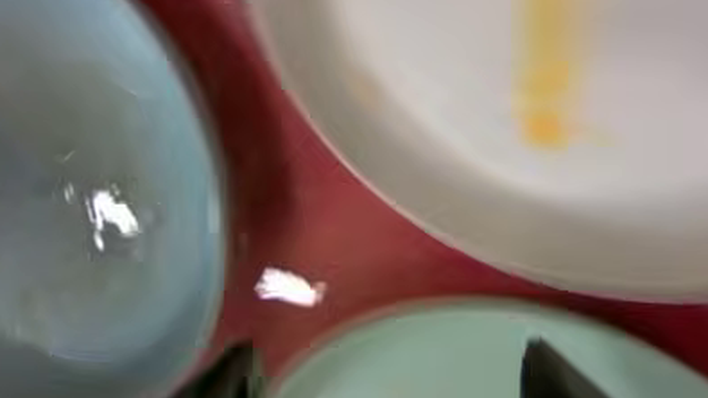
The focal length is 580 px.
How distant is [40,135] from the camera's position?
0.211m

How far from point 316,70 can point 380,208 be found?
46mm

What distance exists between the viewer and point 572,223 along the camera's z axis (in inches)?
6.41

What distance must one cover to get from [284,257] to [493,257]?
69 mm

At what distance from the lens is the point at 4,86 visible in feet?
0.684

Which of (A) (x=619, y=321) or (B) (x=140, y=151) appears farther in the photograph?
(B) (x=140, y=151)

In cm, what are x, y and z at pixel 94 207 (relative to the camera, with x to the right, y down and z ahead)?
(-9.2, 0.2, 21.4)

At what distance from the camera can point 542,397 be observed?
8.2 centimetres

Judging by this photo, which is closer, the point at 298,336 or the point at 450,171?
the point at 450,171

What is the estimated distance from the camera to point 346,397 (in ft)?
0.683

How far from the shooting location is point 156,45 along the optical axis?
18.2 cm

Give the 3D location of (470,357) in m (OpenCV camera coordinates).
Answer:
(0.038, 0.050, 0.188)

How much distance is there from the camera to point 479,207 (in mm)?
169

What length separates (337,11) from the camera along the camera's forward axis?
0.535 feet

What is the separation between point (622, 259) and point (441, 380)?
0.071m

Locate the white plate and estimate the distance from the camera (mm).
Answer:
[594, 29], 144 mm

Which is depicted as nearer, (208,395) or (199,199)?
(208,395)

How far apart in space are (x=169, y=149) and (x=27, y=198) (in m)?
0.066
